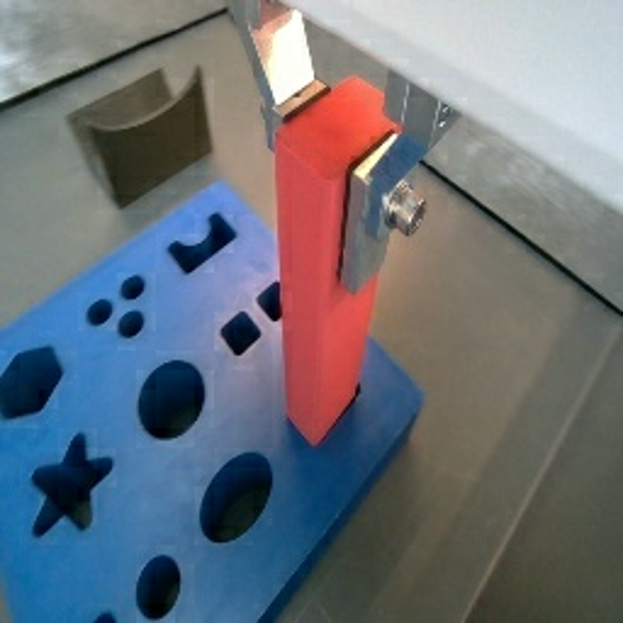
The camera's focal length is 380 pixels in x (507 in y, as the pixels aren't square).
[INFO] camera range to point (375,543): 25 cm
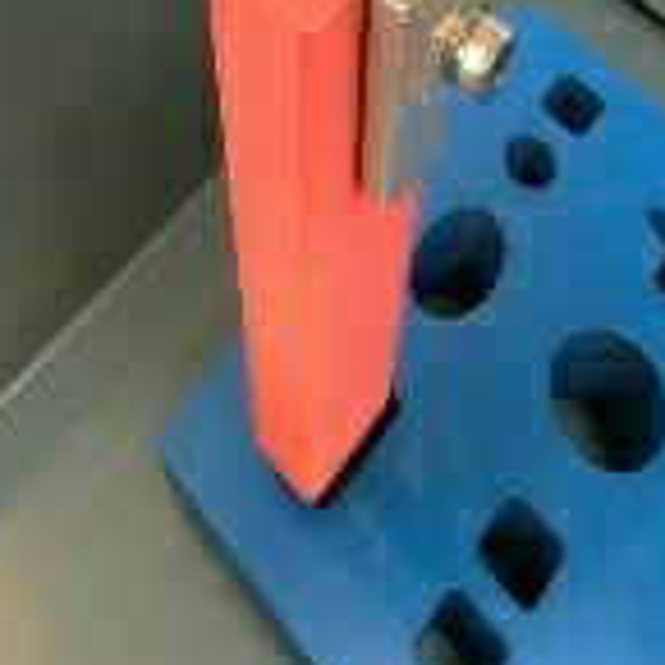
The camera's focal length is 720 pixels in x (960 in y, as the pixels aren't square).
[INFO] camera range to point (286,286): 15 cm
